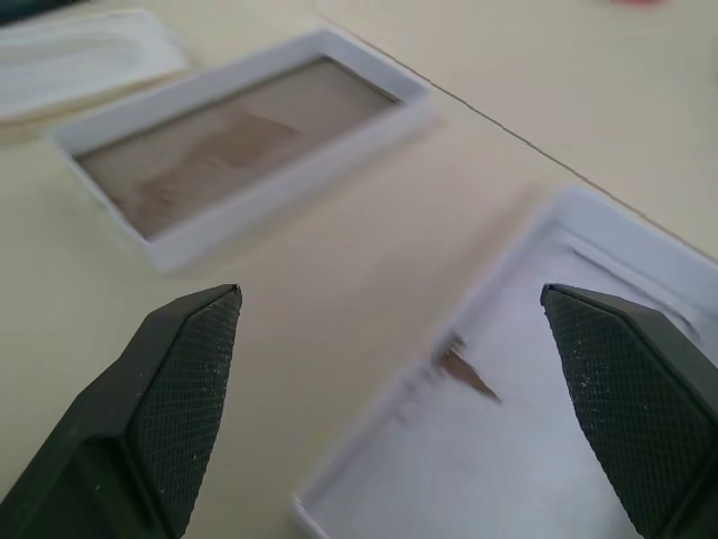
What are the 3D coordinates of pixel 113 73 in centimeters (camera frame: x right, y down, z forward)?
(-15.1, -12.3, 27.6)

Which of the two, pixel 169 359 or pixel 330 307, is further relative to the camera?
pixel 330 307

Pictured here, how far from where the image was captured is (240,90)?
0.276 meters

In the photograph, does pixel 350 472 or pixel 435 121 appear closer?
pixel 350 472

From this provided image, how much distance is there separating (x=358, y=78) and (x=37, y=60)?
204mm

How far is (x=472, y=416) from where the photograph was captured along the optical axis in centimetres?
16.4

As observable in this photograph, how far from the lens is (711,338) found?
184 mm

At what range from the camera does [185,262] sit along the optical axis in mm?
194

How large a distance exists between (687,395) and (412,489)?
0.353ft

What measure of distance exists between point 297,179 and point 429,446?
138 millimetres

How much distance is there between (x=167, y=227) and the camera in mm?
206

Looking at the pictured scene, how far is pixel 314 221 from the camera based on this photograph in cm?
21.7

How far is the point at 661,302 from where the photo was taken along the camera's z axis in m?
0.203

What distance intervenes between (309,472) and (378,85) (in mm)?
239

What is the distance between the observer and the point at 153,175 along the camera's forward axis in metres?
0.225

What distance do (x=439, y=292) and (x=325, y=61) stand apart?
19.5cm

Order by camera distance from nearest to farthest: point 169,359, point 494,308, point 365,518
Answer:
1. point 169,359
2. point 365,518
3. point 494,308

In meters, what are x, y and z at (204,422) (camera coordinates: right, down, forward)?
(-0.026, 0.027, 0.077)

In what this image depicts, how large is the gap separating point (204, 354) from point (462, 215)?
177mm

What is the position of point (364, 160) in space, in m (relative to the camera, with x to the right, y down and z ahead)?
(0.006, -0.061, 0.248)

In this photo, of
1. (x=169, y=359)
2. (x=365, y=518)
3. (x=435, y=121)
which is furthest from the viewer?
(x=435, y=121)

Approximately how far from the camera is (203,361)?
0.079 meters

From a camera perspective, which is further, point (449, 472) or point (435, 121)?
point (435, 121)
